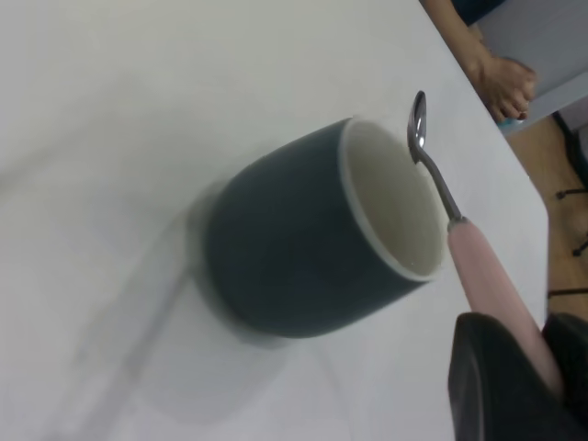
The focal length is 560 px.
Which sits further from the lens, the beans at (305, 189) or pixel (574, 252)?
Can't see any beans.

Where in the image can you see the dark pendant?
Dark pendant not visible.

What's the depth of pixel (126, 240) in this frame in inches? Leave out the unit.
9.5

Say whether pixel (301, 324) is located less than 8 inches from the camera that shot this.
No.

Give me the range from the camera to the grey cup at (294, 248). (in inches) Leave out the unit.
9.1

